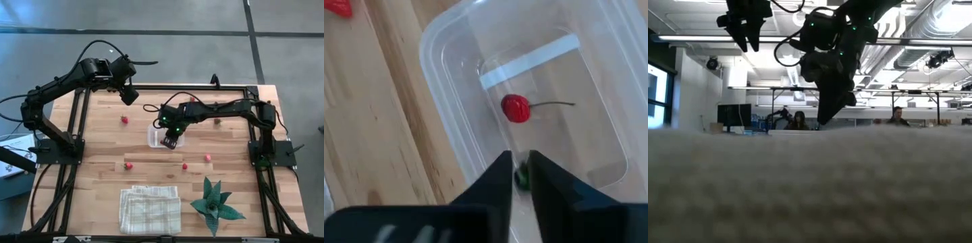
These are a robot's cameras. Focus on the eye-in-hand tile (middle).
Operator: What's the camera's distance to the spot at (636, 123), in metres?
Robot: 0.155
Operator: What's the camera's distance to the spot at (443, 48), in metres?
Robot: 0.146
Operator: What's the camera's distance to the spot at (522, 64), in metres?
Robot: 0.175
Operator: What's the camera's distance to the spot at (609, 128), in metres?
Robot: 0.160
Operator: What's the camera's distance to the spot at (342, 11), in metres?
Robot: 0.211
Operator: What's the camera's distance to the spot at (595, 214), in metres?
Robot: 0.043
